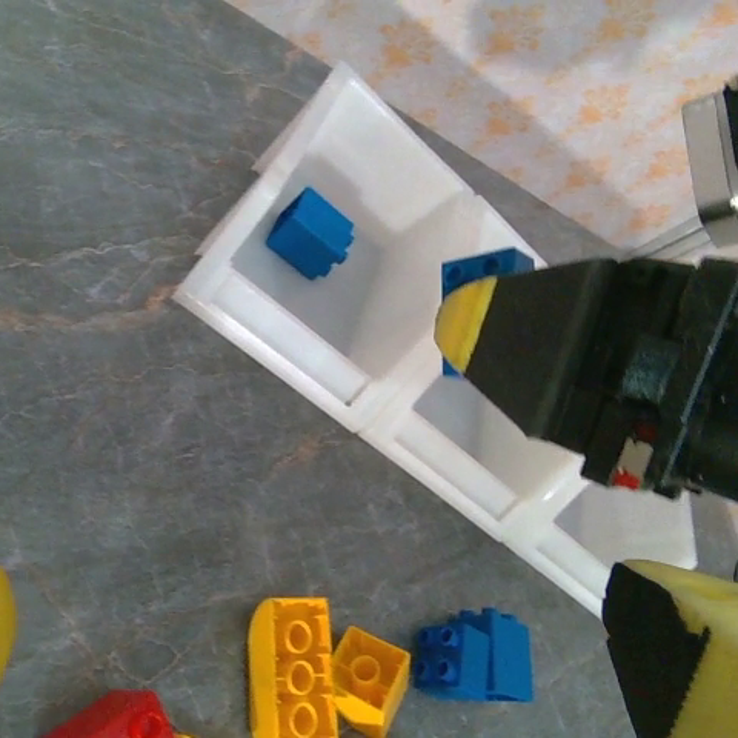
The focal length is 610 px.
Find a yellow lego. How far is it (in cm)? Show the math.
Position in the image: (292, 691)
Endpoints: (249, 669), (330, 667)
Apparent span = √((330 − 249)² + (669 − 667)²) = 81 px
Physical span ≈ 3.6 cm
Distance from the camera = focal length × physical span / apparent span = 610 × 3.6 / 81 = 27.1 cm
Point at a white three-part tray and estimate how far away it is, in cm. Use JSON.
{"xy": [346, 337], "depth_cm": 38.2}
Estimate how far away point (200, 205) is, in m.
0.355
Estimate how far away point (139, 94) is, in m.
0.359
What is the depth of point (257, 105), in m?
0.425
